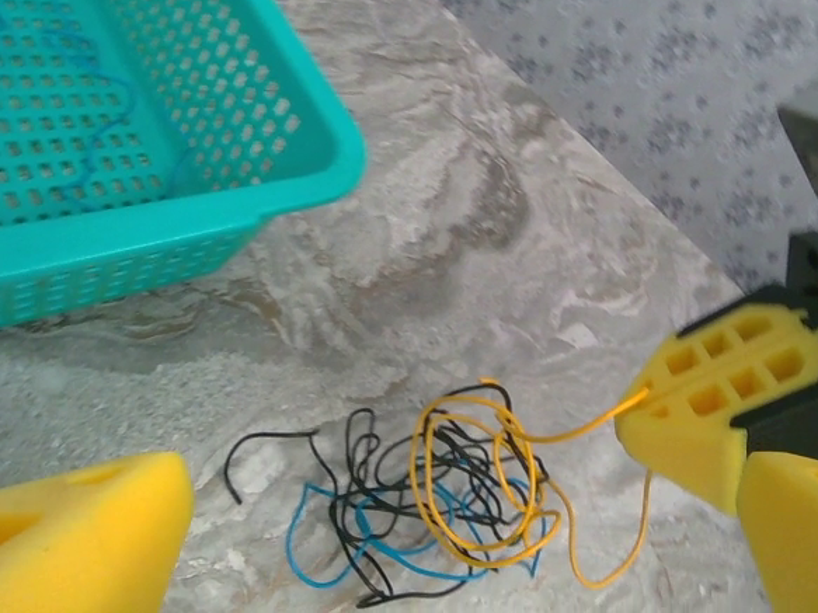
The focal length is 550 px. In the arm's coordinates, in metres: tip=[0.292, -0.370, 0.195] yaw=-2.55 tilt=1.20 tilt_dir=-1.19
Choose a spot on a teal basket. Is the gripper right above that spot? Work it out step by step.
Teal basket: pixel (282, 68)
Where the gripper would land: below the image
Gap right in the image: about -0.056 m
Gap up in the image: about 0.195 m
Image right, in the arm's axes = (cos(yaw), sin(yaw)) = (cos(-2.55), sin(-2.55)) = (-0.830, -0.558)
Image up, in the arm's axes = (-sin(yaw), cos(yaw)) = (0.558, -0.830)
Move = gap right * image right + gap up * image up = -0.056 * (-0.830, -0.558) + 0.195 * (0.558, -0.830) = (0.155, -0.131) m
New position = tip + move = (0.292, -0.370) + (0.155, -0.131) = (0.447, -0.501) m
Length of the move = sqrt(0.155^2 + (-0.131)^2) = 0.203 m
Lined up (within 0.02 m)? 0.203 >= 0.02, so no
